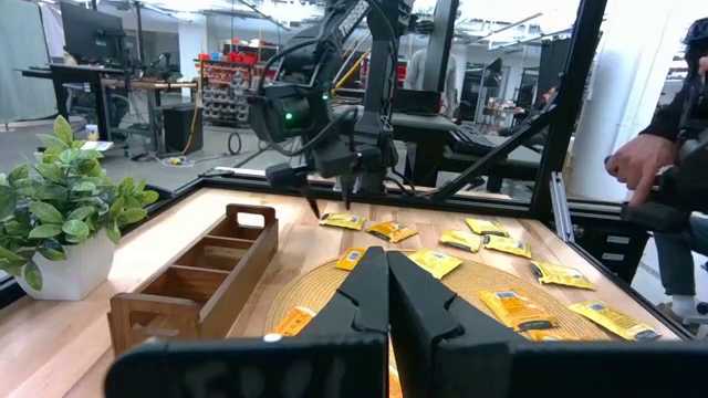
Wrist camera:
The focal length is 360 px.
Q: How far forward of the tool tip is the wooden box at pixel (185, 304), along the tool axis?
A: 0.154 m
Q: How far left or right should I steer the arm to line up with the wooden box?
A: Left 0.154 m
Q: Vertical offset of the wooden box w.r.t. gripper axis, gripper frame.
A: Down 0.127 m
